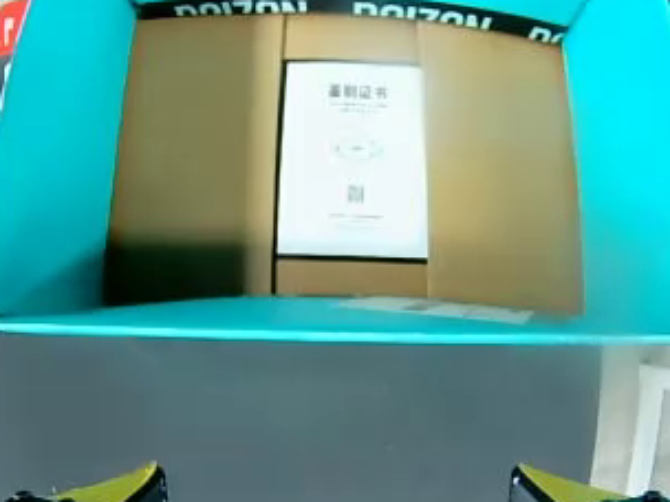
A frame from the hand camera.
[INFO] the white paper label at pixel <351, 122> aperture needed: 11.2 cm.
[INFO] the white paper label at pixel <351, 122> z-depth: 34.7 cm.
